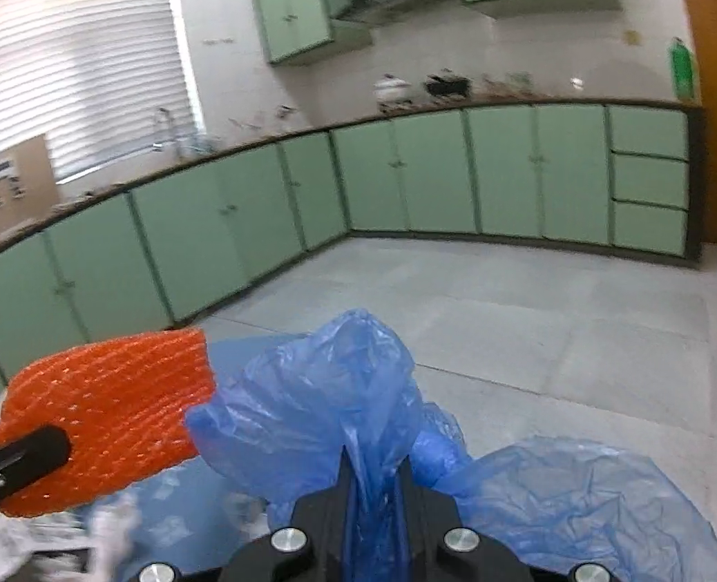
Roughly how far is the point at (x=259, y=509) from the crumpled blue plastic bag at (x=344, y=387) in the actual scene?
They're about 260 mm apart.
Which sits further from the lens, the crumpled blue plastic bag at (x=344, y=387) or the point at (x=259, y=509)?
Probably the point at (x=259, y=509).
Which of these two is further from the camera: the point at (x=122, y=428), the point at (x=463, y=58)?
That's the point at (x=463, y=58).
